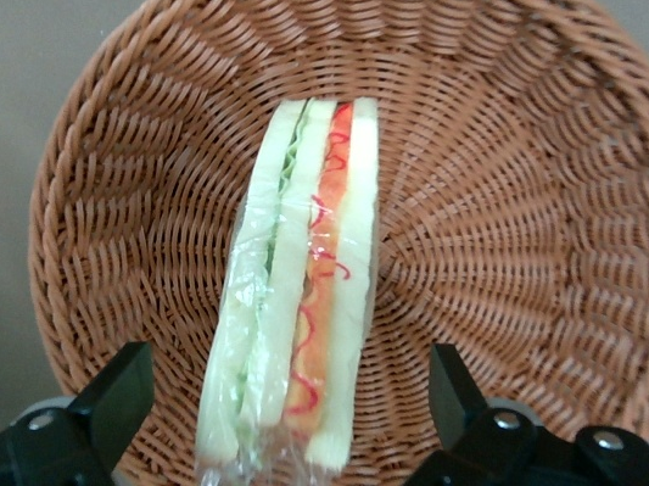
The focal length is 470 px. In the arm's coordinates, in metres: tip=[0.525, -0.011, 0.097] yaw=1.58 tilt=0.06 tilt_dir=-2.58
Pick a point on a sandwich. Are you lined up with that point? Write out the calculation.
Sandwich: pixel (298, 305)
Going straight down, the gripper lands at: (294, 351)
Gap right in the image ≈ 0.002 m
Gap up in the image ≈ 0.018 m
Image right, in the arm's axes = (cos(yaw), sin(yaw)) = (cos(1.58), sin(1.58)) = (-0.009, 1.000)
Image up, in the arm's axes = (-sin(yaw), cos(yaw)) = (-1.000, -0.009)
Move = gap right × image right + gap up × image up = 0.002 × (-0.009, 1.000) + 0.018 × (-1.000, -0.009) = (-0.018, 0.002) m
New position = tip + move = (0.525, -0.011) + (-0.018, 0.002) = (0.507, -0.009) m
Distance to move = √((-0.018)² + 0.002²) = 0.018 m
Lined up (within 0.02 m)? 0.018 < 0.02, so yes
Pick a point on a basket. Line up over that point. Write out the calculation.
Basket: pixel (521, 145)
Going straight down, the gripper lands at: (294, 351)
Gap right in the image ≈ 0.107 m
Gap up in the image ≈ 0.069 m
Image right, in the arm's axes = (cos(yaw), sin(yaw)) = (cos(1.58), sin(1.58)) = (-0.009, 1.000)
Image up, in the arm's axes = (-sin(yaw), cos(yaw)) = (-1.000, -0.009)
Move = gap right × image right + gap up × image up = 0.107 × (-0.009, 1.000) + 0.069 × (-1.000, -0.009) = (-0.070, 0.106) m
New position = tip + move = (0.525, -0.011) + (-0.070, 0.106) = (0.455, 0.095) m
Distance to move = √((-0.070)² + 0.106²) = 0.127 m
Lined up before moving (within 0.02 m)? 0.127 ≥ 0.02, so no
